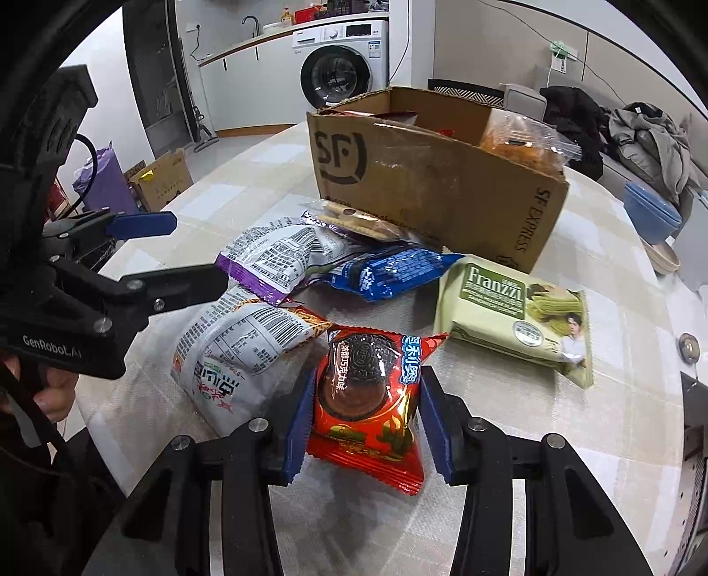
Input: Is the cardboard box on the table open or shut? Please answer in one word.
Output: Open
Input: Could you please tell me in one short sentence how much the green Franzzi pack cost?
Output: I can't tell its price from the photo.
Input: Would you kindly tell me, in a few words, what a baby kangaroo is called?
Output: A joey
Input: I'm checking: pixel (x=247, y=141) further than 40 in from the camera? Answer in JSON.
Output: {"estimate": true}
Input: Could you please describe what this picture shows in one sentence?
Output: A black gripper holds a red snack packet over a table with a checked cloth, where other packaged snacks lie beside a cardboard box, with a washing machine in the background.
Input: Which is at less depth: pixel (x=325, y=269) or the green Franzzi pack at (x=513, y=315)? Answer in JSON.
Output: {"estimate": "green Franzzi pack at (x=513, y=315)"}
